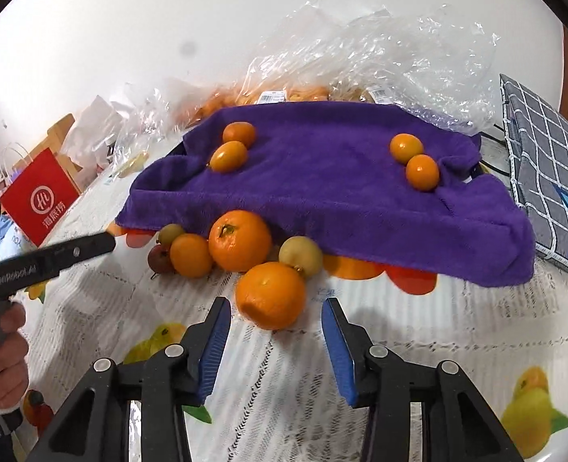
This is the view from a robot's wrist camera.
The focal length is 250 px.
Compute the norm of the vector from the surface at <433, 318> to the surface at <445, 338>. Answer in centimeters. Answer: Approximately 1.5 centimeters
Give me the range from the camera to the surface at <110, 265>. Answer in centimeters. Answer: Approximately 20.0 centimeters
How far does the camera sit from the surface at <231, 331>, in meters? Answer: Approximately 0.143 meters
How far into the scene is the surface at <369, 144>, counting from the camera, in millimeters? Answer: Approximately 258 millimeters
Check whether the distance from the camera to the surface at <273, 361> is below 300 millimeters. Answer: Yes
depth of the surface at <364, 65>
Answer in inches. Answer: Approximately 11.9 inches
